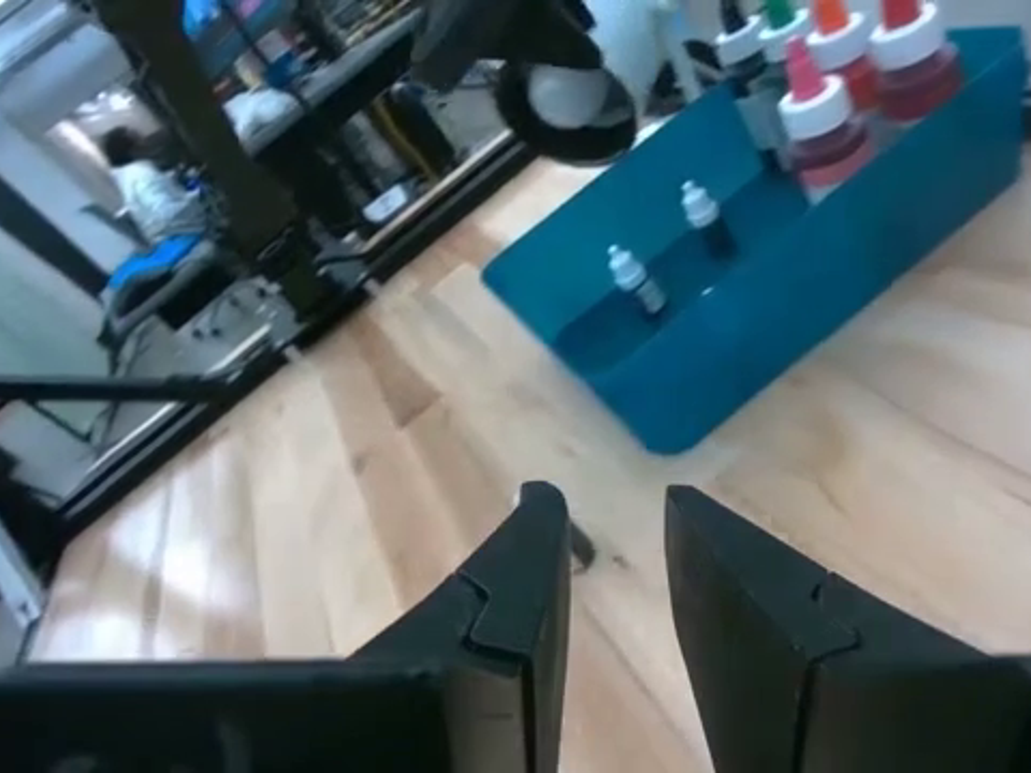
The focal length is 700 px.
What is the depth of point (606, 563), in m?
0.310
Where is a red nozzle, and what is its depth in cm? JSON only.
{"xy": [802, 74], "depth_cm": 29.1}
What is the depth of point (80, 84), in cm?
392.3
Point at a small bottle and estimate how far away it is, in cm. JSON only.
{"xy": [703, 211], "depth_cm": 41.0}
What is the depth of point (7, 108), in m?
3.890
